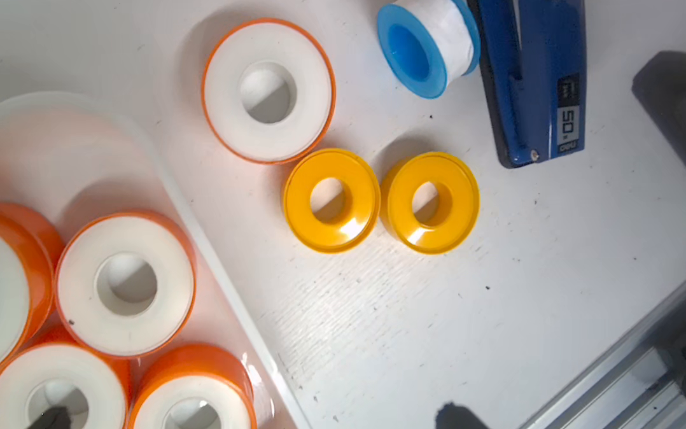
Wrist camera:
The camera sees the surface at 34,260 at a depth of 17.8 cm.
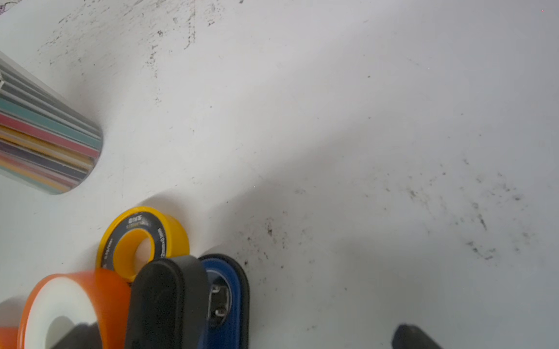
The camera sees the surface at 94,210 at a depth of 22.9 cm.
